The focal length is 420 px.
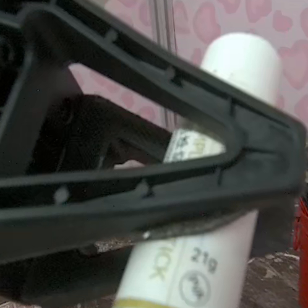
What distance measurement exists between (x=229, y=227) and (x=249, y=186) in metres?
0.010

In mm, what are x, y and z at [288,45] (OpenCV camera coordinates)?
(222, -166, 681)

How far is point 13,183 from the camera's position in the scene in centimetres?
7.7

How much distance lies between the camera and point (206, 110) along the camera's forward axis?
0.087m

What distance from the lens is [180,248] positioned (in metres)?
0.081

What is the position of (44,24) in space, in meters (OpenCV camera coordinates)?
(-0.024, -0.027, 0.094)

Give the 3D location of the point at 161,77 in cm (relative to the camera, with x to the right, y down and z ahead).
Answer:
(0.2, -1.5, 9.1)

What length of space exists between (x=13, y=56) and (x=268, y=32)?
673 millimetres

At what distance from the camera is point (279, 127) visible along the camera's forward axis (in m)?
0.086

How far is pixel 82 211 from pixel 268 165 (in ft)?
0.122

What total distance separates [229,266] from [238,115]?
0.096 ft

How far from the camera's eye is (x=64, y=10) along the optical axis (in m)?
0.097

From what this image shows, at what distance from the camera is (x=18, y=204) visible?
79 millimetres

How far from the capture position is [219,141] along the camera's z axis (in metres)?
0.093

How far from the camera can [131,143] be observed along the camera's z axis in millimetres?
133

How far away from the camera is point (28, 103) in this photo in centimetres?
9.3
